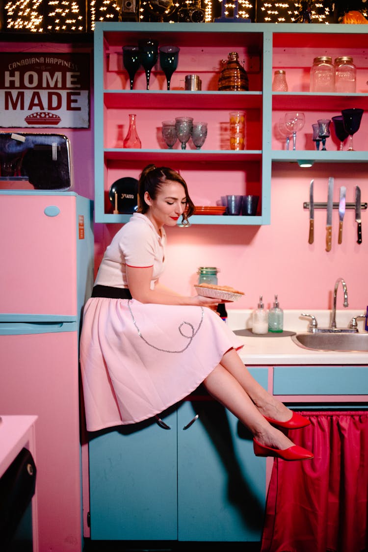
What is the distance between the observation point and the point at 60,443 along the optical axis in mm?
2025

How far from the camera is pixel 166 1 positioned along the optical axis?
2.36 metres

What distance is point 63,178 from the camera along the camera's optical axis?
6.76 ft

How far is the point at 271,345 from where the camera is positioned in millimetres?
2279

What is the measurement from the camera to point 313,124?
251 cm

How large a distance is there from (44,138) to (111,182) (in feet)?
2.04

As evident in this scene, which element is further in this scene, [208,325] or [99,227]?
[99,227]

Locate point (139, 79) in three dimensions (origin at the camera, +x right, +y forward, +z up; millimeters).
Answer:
(-245, 2605, 1074)

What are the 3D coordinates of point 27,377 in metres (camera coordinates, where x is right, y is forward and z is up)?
(-0.66, 2.02, -0.43)

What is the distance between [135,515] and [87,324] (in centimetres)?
88

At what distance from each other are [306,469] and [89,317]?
1135 millimetres

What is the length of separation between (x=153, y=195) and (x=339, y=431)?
132 centimetres

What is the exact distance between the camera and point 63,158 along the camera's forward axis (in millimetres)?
2072

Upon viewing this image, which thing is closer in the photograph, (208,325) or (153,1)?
(208,325)

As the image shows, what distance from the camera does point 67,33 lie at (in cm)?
257

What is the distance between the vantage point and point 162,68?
8.01 feet

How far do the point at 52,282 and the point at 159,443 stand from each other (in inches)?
33.0

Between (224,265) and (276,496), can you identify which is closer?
(276,496)

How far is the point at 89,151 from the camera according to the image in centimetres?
264

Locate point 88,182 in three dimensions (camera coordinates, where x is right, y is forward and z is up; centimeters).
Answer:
(-53, 266, 52)

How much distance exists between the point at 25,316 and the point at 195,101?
139 cm
